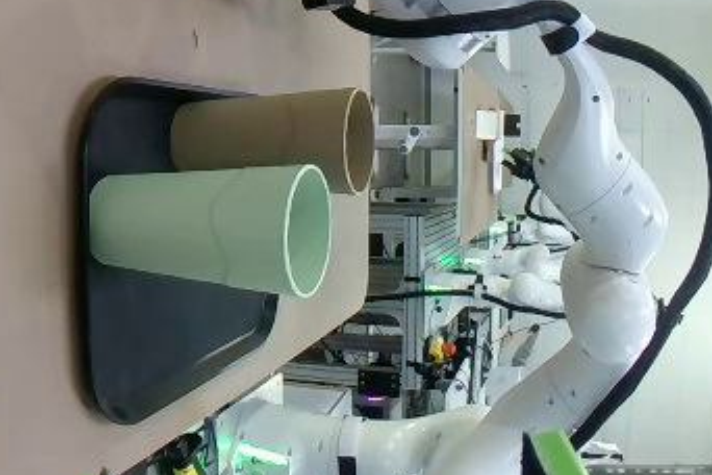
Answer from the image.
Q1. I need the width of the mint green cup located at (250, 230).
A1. 7 cm.

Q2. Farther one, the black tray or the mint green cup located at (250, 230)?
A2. The black tray.

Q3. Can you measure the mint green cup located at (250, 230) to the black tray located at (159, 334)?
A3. 22 cm.

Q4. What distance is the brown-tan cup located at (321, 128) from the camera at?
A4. 56 cm.

